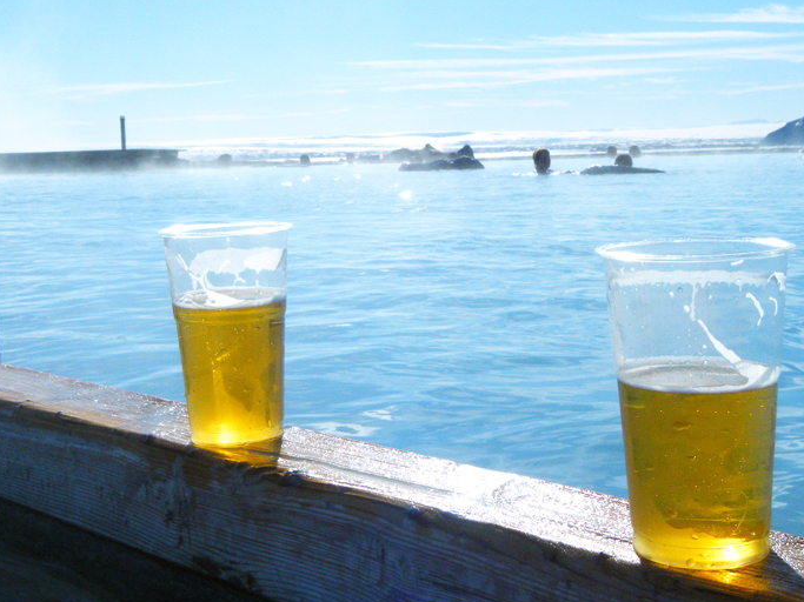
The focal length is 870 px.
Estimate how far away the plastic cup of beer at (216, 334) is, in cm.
149.4
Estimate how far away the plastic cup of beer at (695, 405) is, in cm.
98.0
